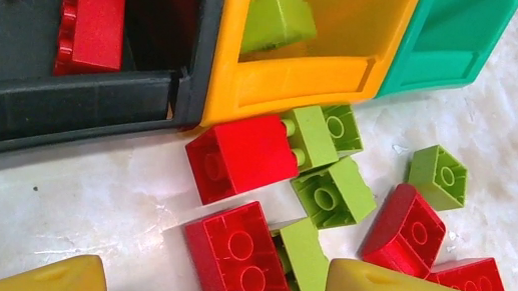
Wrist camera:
(1) Measured from the long red brick at (249,280), is the black bin at (19,110) up or down in the camera frame?
Solution: Up.
(2) Moving the long red brick at (249,280) toward the black bin at (19,110): is that a move to the left or to the right in this view?
Solution: Left.
